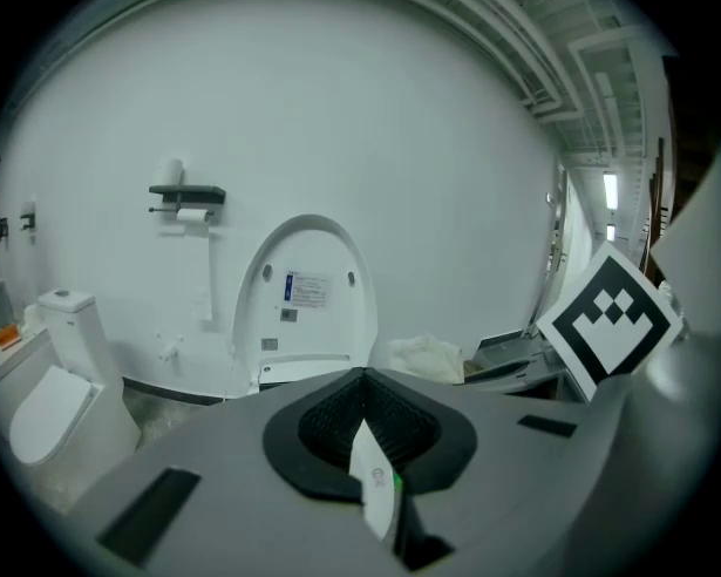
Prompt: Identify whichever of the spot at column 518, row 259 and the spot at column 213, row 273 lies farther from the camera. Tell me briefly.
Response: I'd go with the spot at column 518, row 259.

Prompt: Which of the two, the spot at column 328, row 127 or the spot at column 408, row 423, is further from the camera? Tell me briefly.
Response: The spot at column 328, row 127, it's more distant.

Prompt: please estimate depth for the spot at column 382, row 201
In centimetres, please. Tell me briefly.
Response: Maybe 69.2 cm.

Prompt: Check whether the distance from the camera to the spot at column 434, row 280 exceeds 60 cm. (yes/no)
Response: yes

